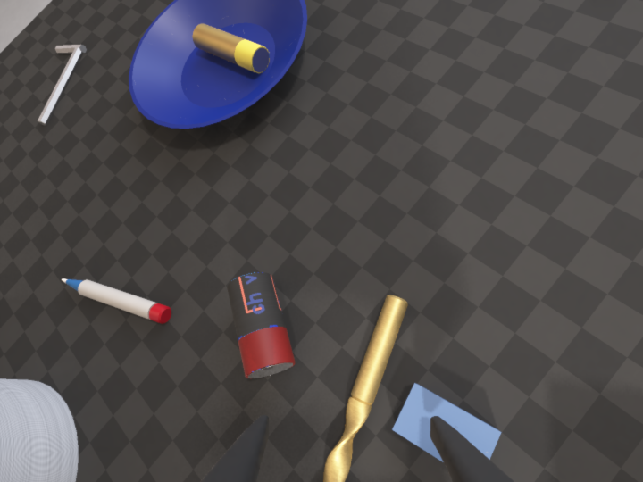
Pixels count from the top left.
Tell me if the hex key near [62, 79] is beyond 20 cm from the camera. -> yes
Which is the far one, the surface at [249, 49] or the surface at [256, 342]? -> the surface at [249, 49]
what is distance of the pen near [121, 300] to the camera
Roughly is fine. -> 25 cm
